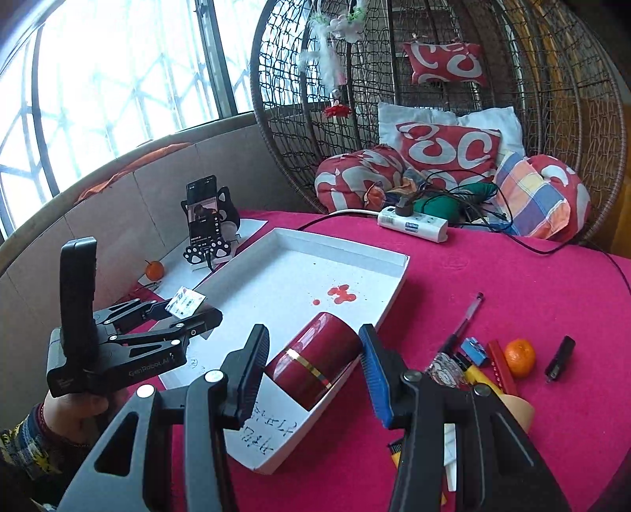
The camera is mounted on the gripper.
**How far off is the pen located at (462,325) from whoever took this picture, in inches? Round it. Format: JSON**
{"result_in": 9}

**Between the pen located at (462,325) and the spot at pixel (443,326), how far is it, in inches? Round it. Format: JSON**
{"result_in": 1}

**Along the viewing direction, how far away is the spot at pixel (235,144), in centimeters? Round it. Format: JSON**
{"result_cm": 65}

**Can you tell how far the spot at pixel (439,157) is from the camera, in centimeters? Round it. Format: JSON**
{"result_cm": 66}

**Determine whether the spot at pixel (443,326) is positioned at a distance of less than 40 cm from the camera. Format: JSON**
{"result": true}

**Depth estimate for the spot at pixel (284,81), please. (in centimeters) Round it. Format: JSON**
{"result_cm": 56}

